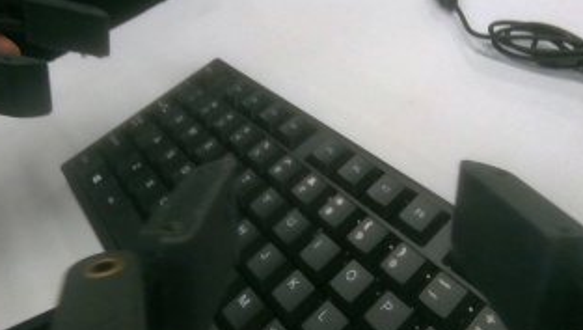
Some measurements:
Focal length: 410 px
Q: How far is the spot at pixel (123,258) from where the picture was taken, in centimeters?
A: The spot at pixel (123,258) lies at roughly 6.7 cm from the camera.
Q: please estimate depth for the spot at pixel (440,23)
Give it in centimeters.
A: From where the picture was taken, the spot at pixel (440,23) is about 29.0 cm away.
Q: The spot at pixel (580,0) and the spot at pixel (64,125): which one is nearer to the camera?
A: Depth-wise, of the spot at pixel (580,0) and the spot at pixel (64,125), the nearer is the spot at pixel (580,0).
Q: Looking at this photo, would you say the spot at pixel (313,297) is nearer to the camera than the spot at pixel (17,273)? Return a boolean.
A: True
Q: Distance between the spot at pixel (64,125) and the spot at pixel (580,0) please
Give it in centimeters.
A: Measured in 3D, the distance from the spot at pixel (64,125) to the spot at pixel (580,0) is 38.7 cm.
